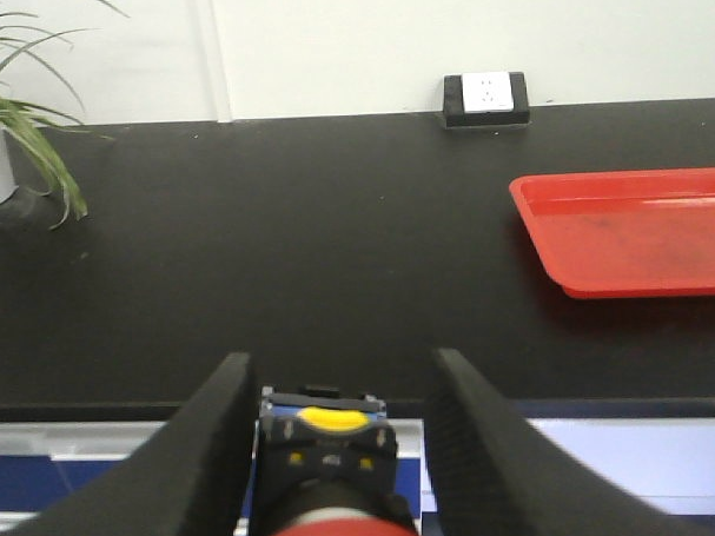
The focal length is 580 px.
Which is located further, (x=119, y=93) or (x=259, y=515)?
(x=119, y=93)

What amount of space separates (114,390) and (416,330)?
30.0 centimetres

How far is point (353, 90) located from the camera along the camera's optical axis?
1.114 m

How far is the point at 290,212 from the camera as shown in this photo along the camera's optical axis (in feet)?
2.700

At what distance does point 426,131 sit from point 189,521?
102.6 cm

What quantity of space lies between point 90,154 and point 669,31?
3.464 ft

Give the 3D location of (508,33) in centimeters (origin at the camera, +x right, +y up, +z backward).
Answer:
(27.2, 42.4, -105.1)

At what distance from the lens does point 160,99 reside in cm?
113.1

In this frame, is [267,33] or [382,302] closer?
[382,302]

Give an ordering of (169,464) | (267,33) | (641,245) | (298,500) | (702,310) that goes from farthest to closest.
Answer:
(267,33)
(641,245)
(702,310)
(298,500)
(169,464)

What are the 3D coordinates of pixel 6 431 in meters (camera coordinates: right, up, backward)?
(-0.330, -0.154, -0.554)

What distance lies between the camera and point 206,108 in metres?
1.138

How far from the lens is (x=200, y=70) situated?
109.4 centimetres

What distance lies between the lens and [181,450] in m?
0.081

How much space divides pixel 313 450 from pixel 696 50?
3.965ft

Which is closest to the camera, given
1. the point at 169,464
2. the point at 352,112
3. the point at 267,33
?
the point at 169,464

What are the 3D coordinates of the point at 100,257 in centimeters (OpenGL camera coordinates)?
(-33.1, 1.4, -75.1)

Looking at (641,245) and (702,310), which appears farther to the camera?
(641,245)

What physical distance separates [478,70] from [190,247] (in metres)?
0.652

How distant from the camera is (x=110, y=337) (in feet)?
2.038

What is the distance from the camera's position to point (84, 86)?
111.9 centimetres

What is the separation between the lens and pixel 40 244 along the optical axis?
2.575ft

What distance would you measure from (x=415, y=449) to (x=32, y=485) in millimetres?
383
